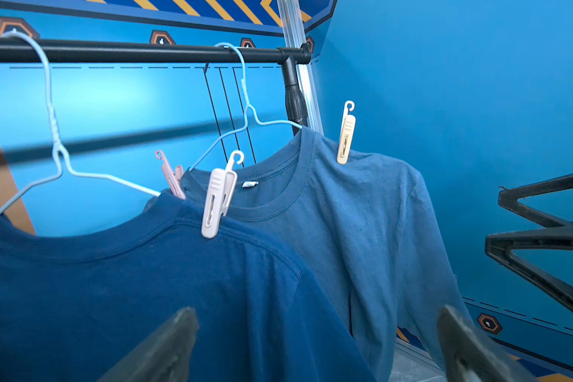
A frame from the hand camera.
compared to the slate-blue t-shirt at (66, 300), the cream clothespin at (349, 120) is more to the right in this shot.
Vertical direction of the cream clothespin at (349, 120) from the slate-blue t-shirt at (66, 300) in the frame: up
